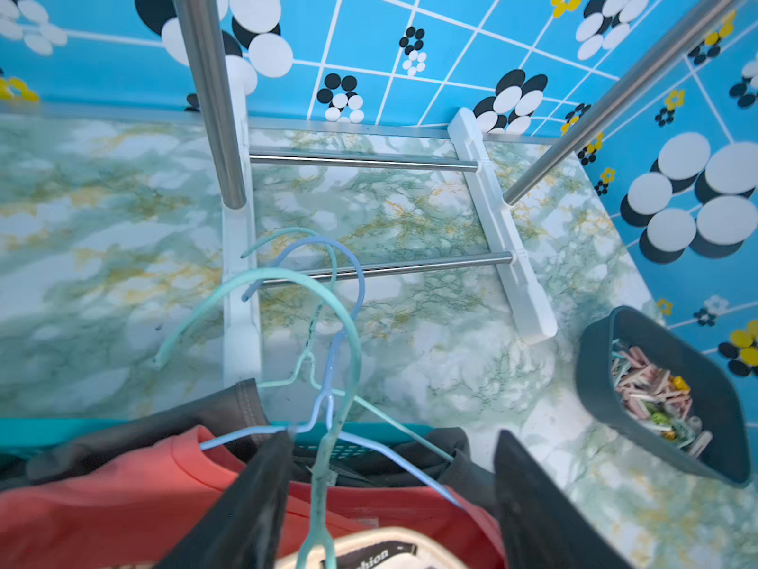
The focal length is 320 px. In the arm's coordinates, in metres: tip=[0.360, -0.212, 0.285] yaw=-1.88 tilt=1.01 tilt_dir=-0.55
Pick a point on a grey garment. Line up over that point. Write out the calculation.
Grey garment: pixel (451, 441)
Going straight down, the gripper lands at: (293, 450)
Offset right in the image ≈ 0.116 m
Offset up in the image ≈ 0.006 m
Image right, in the arm's axes = (cos(yaw), sin(yaw)) = (cos(-1.88), sin(-1.88)) = (-0.304, -0.953)
Image up, in the arm's axes = (-sin(yaw), cos(yaw)) = (0.953, -0.304)
Move = offset right × image right + offset up × image up = 0.116 × (-0.304, -0.953) + 0.006 × (0.953, -0.304) = (-0.030, -0.112) m
New position = tip + move = (0.360, -0.212) + (-0.030, -0.112) = (0.330, -0.324) m
Length of the move = √((-0.030)² + (-0.112)²) = 0.116 m
Lined up to begin with (within 0.02 m)? 0.116 ≥ 0.02, so no
